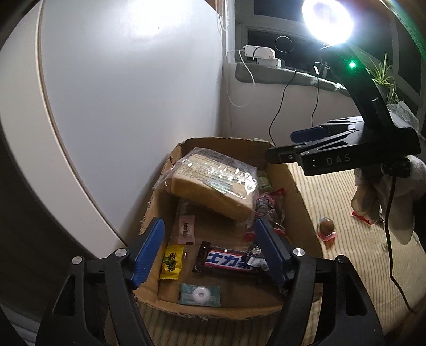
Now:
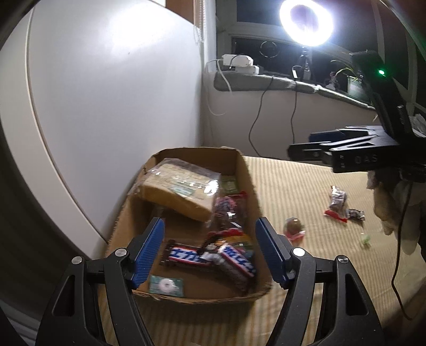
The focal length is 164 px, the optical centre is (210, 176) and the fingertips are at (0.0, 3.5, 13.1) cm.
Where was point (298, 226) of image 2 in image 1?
[331, 227]
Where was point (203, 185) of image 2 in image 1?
[242, 180]
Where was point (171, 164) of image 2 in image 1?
[202, 155]
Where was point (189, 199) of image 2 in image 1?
[229, 196]
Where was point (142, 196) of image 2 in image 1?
[170, 191]
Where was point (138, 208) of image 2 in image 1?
[165, 205]
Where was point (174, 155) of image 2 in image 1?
[203, 145]
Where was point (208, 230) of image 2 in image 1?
[246, 230]
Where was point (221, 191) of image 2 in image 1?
[258, 187]
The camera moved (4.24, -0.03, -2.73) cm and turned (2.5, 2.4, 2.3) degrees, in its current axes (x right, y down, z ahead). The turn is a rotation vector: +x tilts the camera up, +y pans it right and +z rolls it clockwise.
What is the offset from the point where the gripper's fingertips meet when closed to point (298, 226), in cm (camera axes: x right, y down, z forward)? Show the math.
Match in image 1: (331, 227)
Lens distortion: too large to triangulate
Depth ≈ 22.5 cm
Right of the camera ≈ 14.1 cm
Down from the camera ≈ 8.0 cm
Offset = (right, down, depth) - fingertips = (14.1, 8.0, 22.5) - (0.0, 3.5, 13.1) = (14.1, 4.5, 9.4) cm
Between the fingers? no
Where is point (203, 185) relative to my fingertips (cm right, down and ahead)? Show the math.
Match in image 1: (242, 180)
Lens distortion: small
Corrected for the turn = (242, 180) rotated by (-2.5, -2.4, -2.3) degrees = (235, 186)
Disparity in x = 235 - 203 = 32 px
Pixels from centre = 235 - 210 = 25 px
Depth = (focal length · move right - pixels from centre · move ahead) / disparity = (164 · 4.24 - 25 · (-2.73)) / 32 = (695.36 - (-68.25)) / 32 = 763.61 / 32 = 23.9 cm
Right of the camera = (x - centre x) · depth / focal length = (203 - 210) · 23.9 / 164 = -1.0 cm
Down from the camera = (y - centre y) · depth / focal length = (185 - 176) · 23.9 / 164 = 1.3 cm
Offset = (right, down, depth) - fingertips = (-1.0, 1.3, 23.9) - (0.0, 3.5, 13.1) = (-1.0, -2.2, 10.8) cm
Between the fingers? no
